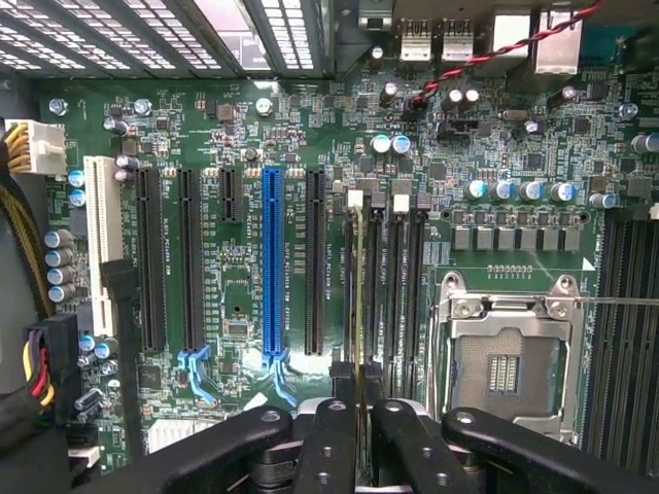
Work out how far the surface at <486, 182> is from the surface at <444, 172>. about 2.1 centimetres
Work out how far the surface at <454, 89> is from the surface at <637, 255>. about 12.1 centimetres
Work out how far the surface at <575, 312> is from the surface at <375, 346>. about 10.1 centimetres
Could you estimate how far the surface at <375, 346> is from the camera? about 20.7 centimetres
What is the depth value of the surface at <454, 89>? about 19.1 centimetres
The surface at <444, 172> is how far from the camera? about 19.6 centimetres
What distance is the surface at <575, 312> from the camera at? about 20.1 centimetres
